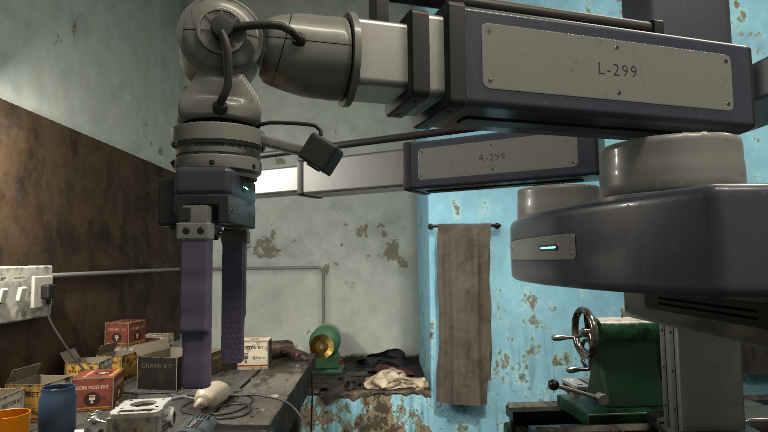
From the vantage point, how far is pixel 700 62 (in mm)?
521

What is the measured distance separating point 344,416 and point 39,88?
148.2cm

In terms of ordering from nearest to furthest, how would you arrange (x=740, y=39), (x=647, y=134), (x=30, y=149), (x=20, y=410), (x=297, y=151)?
(x=297, y=151)
(x=647, y=134)
(x=20, y=410)
(x=30, y=149)
(x=740, y=39)

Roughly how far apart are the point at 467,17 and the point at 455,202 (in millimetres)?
1691

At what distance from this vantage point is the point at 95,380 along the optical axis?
139.9 cm

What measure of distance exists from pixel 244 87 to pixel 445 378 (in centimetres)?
178.5

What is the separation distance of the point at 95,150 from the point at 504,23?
178.7cm

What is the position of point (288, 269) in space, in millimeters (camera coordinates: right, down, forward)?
(-470, 263, 2698)

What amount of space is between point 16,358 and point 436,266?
135.6 centimetres

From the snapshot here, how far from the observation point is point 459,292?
6.691ft

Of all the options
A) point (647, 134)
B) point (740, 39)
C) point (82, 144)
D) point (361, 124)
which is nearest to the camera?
point (647, 134)

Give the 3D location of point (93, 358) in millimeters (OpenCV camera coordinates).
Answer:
(-897, 440, 1694)

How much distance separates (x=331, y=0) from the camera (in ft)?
9.212

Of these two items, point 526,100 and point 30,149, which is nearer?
point 526,100

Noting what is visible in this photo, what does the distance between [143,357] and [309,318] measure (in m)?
1.106

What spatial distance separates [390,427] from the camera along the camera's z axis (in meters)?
2.055

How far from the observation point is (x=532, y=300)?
2.097m

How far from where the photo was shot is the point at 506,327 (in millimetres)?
2088

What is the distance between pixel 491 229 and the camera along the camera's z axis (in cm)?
211.7

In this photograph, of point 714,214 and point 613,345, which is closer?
point 714,214

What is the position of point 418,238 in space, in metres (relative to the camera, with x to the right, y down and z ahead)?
(0.166, 0.108, 2.641)

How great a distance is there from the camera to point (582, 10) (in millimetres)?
2190

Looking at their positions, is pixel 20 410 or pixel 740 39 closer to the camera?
pixel 20 410
